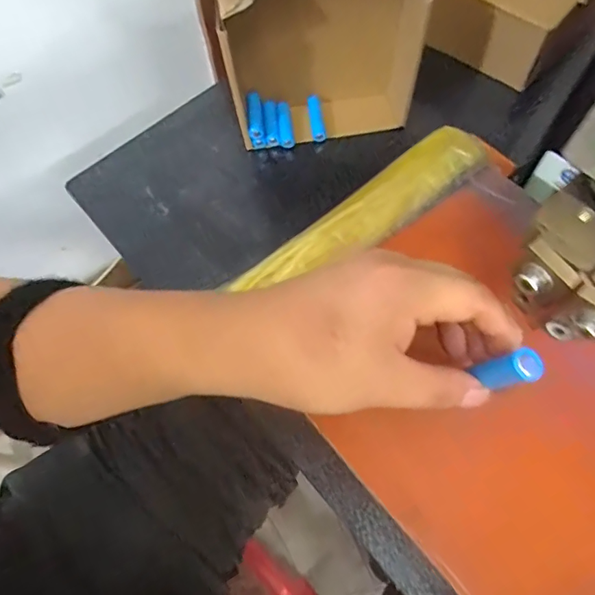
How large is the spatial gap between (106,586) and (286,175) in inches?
16.15

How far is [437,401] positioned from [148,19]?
765mm

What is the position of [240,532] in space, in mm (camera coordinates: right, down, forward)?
(-61, 252, 486)

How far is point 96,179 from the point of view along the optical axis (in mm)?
463

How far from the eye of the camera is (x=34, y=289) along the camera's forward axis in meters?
0.241

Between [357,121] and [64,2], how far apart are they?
487 mm

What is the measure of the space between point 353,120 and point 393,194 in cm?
20.8

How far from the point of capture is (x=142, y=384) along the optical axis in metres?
0.220

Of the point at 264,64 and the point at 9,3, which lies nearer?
the point at 264,64

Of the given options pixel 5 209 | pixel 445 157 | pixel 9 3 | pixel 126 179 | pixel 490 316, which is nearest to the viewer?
pixel 490 316

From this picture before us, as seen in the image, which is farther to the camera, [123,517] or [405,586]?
[123,517]

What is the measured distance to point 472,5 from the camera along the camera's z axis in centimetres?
42.6

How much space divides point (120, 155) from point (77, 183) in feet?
0.173

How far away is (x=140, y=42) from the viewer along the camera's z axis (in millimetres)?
754

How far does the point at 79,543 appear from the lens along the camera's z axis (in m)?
0.398

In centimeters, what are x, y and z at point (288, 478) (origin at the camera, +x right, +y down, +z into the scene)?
(-0.9, 19.2, 48.1)

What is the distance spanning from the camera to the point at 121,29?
720mm

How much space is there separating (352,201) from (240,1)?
0.179 meters

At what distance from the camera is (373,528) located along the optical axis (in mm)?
325

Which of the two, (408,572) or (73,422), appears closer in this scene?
(73,422)

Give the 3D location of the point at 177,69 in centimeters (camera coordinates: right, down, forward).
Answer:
(-22.0, -41.9, 83.5)

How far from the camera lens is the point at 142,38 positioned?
747 millimetres

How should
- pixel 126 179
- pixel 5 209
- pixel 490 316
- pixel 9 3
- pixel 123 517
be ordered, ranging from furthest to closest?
pixel 5 209
pixel 9 3
pixel 126 179
pixel 123 517
pixel 490 316
